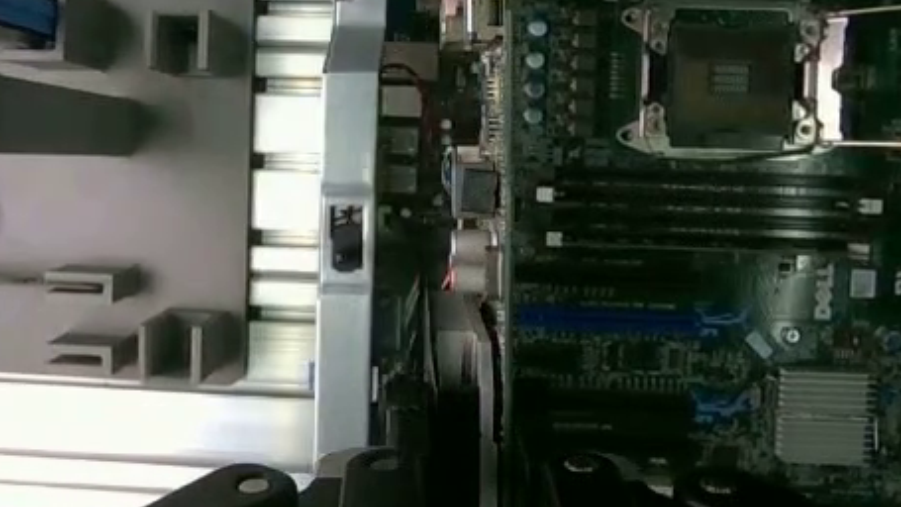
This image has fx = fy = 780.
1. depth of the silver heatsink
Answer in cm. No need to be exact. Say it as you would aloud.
Thirty-six centimetres
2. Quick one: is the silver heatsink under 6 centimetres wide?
Yes
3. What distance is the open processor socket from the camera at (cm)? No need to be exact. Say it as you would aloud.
Thirty-seven centimetres
